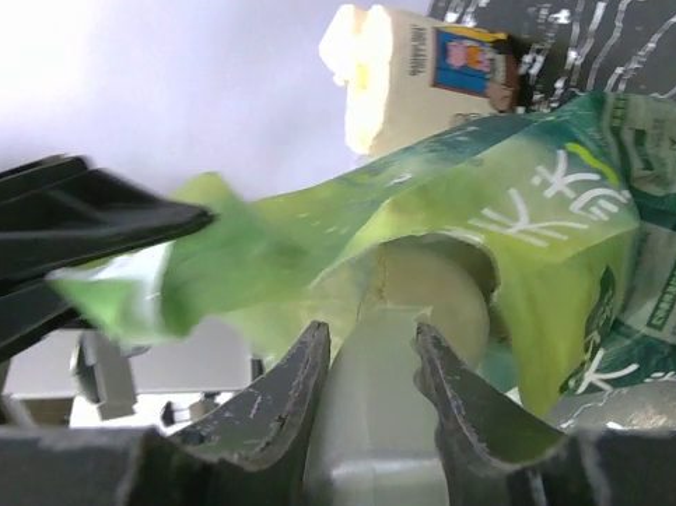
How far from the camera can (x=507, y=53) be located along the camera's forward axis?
0.43 m

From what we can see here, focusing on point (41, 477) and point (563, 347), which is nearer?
point (41, 477)

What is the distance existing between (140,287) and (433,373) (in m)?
0.10

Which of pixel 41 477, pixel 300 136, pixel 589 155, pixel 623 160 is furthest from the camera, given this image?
pixel 300 136

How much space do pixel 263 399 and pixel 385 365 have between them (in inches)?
1.49

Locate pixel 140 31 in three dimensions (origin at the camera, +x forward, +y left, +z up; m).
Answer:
(0.655, 0.227, 0.257)

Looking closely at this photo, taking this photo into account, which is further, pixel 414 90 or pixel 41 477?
pixel 414 90

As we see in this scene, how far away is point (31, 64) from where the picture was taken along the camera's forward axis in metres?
0.68

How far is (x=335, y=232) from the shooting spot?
0.676ft

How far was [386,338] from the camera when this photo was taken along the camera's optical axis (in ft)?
0.44

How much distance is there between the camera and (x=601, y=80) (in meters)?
0.34

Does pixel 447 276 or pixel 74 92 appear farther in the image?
pixel 74 92

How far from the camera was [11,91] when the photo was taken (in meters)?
0.71

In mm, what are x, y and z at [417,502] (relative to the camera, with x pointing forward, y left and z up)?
(84, -13, -39)

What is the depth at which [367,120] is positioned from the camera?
435 millimetres

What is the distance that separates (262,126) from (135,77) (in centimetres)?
17.1

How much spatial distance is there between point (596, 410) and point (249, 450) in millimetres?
319

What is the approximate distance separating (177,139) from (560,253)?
27.89 inches

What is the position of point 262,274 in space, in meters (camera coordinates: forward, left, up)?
(0.191, 0.025, -0.007)

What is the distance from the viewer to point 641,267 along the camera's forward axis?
22.0 centimetres

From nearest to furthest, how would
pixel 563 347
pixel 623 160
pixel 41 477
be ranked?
pixel 41 477, pixel 563 347, pixel 623 160

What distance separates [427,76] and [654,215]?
22.8 centimetres

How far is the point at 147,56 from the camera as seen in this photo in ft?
2.24
